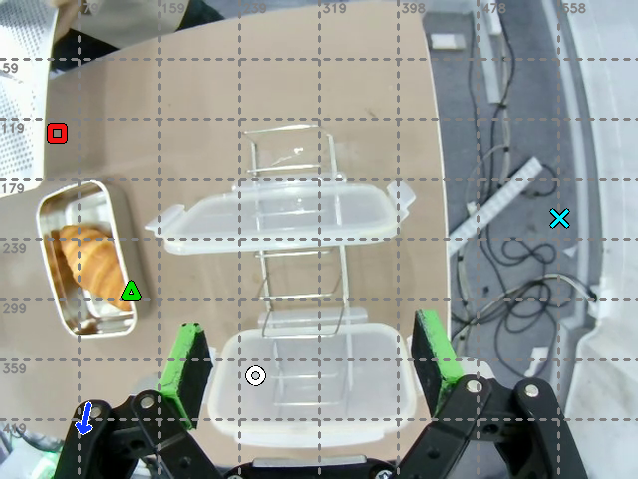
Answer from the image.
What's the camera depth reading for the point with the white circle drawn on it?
The depth is 340 millimetres.
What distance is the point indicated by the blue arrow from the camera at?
72 millimetres.
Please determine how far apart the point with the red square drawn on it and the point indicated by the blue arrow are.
I get 489 millimetres.
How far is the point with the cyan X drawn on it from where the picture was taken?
The camera is 1251 millimetres from the point with the cyan X drawn on it.
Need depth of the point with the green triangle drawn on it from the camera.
Its depth is about 374 millimetres.
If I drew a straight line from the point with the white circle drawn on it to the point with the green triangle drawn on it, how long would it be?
I get 174 millimetres.
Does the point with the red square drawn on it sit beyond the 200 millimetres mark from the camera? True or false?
True
